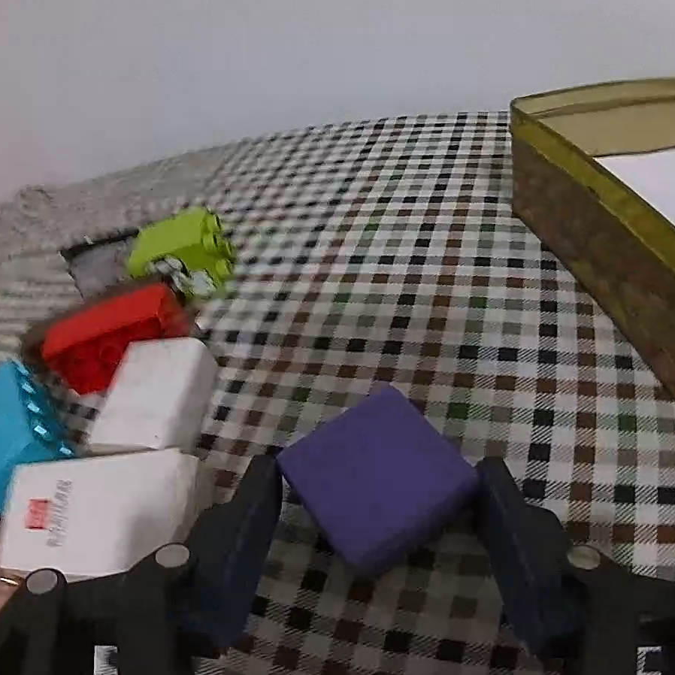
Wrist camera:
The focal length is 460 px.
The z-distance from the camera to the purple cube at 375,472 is 10.8 centimetres.
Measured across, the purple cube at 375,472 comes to 3.7 centimetres.
